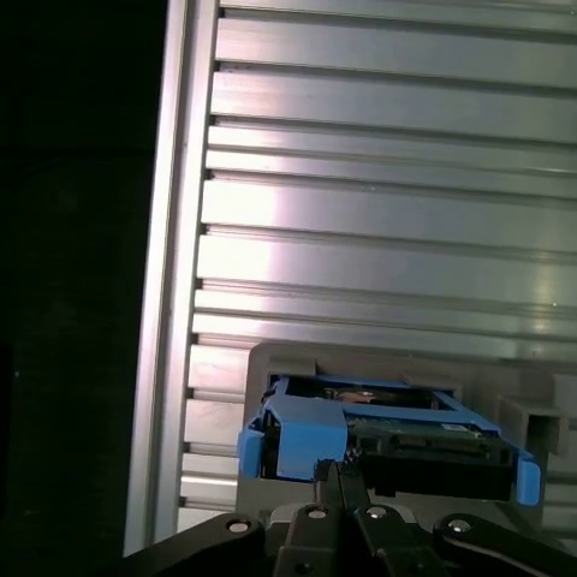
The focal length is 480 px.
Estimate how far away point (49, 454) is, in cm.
115.8
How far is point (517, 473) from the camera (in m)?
0.183
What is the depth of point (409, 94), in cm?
34.3
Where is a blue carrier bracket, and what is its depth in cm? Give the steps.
Location: (417, 441)
Opposite edges: (245, 426), (523, 449)
Apparent span = √((523 − 245)² + (449 − 426)²) = 279 px
True span ≈ 11.3 cm
Distance from the camera = focal length × true span ÷ apparent span = 480 × 11.3 ÷ 279 = 19.4 cm
